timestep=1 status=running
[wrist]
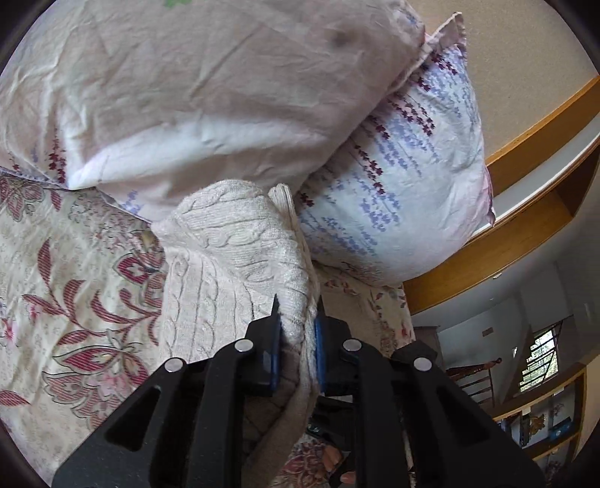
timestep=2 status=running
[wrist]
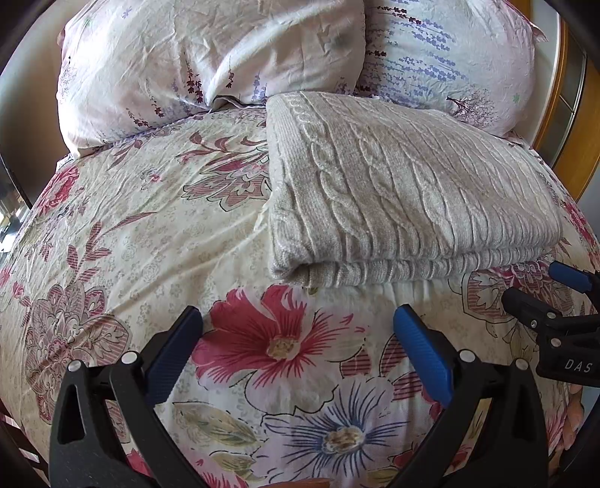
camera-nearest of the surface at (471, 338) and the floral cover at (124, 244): The surface at (471, 338).
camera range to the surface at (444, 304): 11 cm.
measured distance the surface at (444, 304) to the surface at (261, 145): 21 cm.
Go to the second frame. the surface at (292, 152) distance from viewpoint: 12 cm.
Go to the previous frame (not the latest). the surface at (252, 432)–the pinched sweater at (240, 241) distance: 9 cm.
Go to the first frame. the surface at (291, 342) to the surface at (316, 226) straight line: 22 cm.
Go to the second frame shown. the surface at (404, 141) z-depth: 13 cm.
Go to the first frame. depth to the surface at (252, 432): 7 cm.
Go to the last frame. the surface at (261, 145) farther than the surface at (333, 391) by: 13 cm.
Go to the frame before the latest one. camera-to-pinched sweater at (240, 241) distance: 11 cm.
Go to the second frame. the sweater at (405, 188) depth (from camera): 12 cm.
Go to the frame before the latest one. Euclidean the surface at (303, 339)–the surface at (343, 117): 16 cm.
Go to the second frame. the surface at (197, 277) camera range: 12 cm.
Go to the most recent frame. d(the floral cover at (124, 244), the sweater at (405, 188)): 19 cm.
